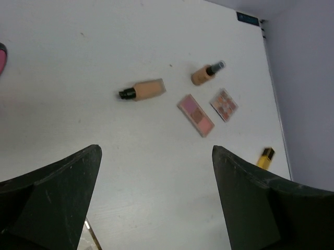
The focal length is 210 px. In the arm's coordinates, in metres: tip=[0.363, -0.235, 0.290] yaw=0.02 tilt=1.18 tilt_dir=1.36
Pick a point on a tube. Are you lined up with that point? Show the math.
Tube: pixel (143, 90)
Going straight down, the gripper lands at: (89, 165)
Offset right in the image ≈ 0.088 m
Offset up in the image ≈ 0.154 m
Image right, in the arm's axes = (cos(yaw), sin(yaw)) = (cos(0.02), sin(0.02)) = (1.000, 0.020)
Image up, in the arm's axes = (-sin(yaw), cos(yaw)) = (-0.020, 1.000)
Move = offset right × image right + offset up × image up = 0.088 × (1.000, 0.020) + 0.154 × (-0.020, 1.000) = (0.085, 0.156) m
Target = tip + move = (0.363, -0.235) + (0.085, 0.156) = (0.448, -0.079) m
Distance to move = √(0.085² + 0.156²) = 0.178 m
Lined up (within 0.02 m)? 0.178 ≥ 0.02, so no
